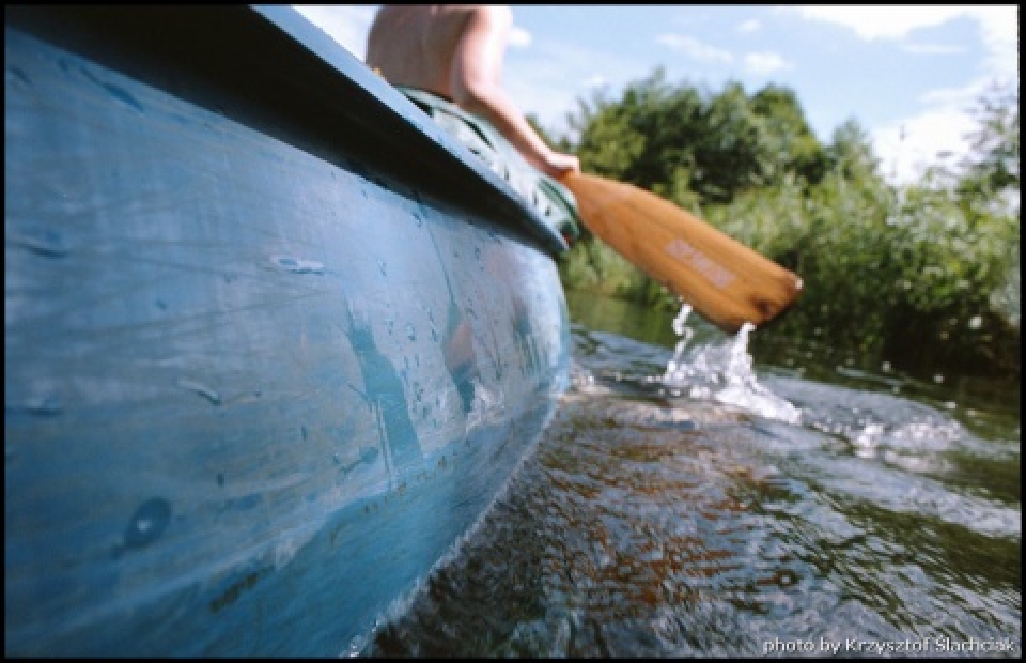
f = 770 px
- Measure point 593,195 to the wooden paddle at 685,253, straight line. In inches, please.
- 8.2 in
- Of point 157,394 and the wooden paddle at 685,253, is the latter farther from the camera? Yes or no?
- yes
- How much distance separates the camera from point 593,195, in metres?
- 1.490 m
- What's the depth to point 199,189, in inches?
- 19.3 in
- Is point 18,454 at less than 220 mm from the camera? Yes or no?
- no
